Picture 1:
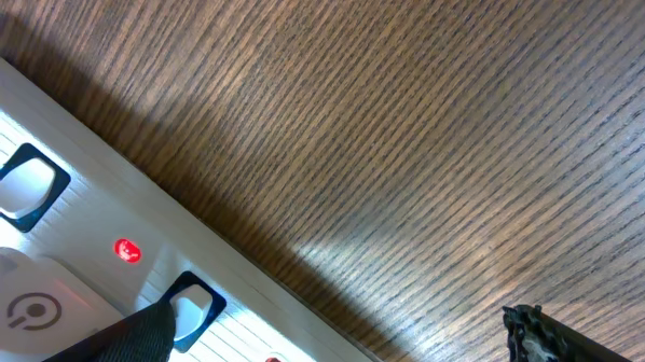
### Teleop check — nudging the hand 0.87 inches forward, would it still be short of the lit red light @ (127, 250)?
No.

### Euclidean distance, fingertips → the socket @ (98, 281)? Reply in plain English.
It measures 2.7 inches.

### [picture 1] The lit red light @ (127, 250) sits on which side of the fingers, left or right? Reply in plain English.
I'm going with left.

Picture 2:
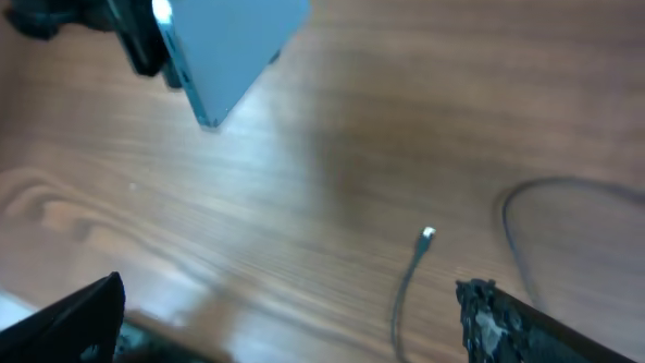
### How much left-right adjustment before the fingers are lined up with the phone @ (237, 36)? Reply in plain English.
That's 1.2 inches to the left.

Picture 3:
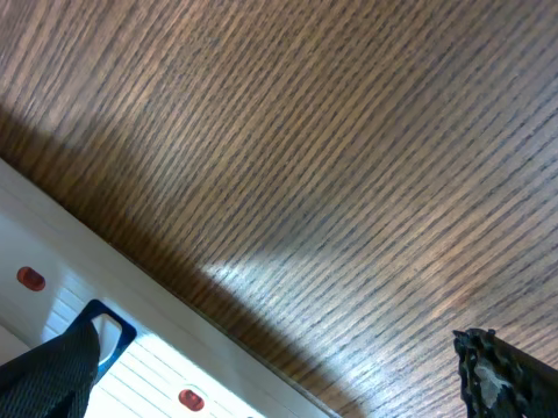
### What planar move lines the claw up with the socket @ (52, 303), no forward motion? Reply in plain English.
Adjust 2.4 inches to the left and 0.2 inches up.

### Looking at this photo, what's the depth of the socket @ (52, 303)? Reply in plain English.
3.9 inches or so.

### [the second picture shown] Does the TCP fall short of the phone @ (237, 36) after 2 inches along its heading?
Yes.

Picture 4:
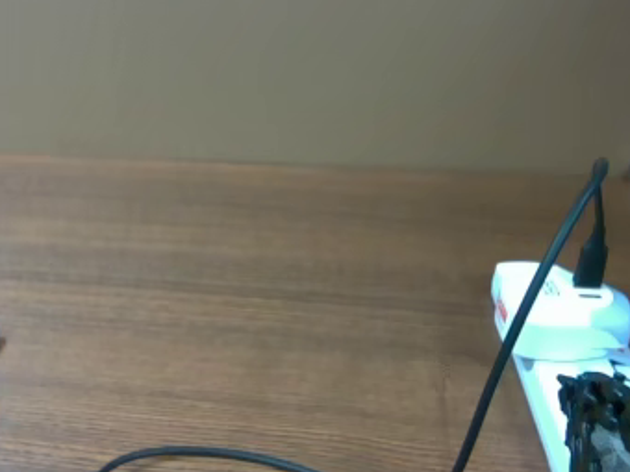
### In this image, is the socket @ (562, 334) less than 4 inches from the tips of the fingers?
No.

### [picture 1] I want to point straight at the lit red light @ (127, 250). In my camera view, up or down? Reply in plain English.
Go up to aim at the lit red light @ (127, 250).

